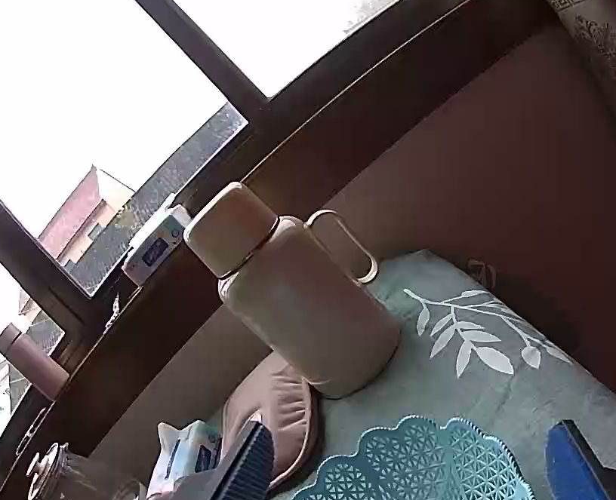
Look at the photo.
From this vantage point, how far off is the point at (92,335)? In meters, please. 0.88 meters.
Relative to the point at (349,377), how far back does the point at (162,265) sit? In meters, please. 0.24 meters.
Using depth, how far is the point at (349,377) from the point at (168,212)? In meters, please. 0.41 meters.
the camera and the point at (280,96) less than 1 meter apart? Yes.
